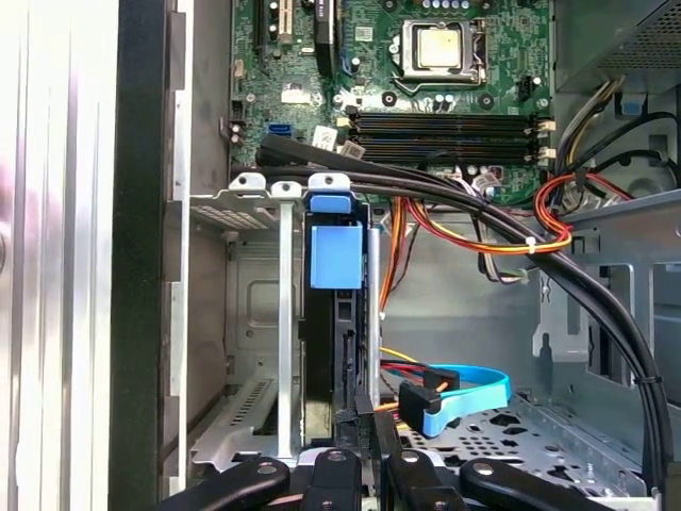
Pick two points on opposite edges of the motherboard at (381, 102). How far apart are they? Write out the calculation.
True size ≈ 24.2 cm
Opposite edges: (231, 102), (550, 102)
Apparent size = 550 - 231 = 319 px
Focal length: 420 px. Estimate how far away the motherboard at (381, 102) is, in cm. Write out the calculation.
Distance from the camera = focal length × true size / apparent size = 420 × 24.2 / 319 = 31.9 cm
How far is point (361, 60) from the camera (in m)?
0.32
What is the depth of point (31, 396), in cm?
32.7
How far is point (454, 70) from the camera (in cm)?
31.7
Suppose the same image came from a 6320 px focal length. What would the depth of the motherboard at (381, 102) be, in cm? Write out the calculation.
Distance from the camera = focal length × true size / apparent size = 6320 × 24.2 / 319 = 479.4 cm
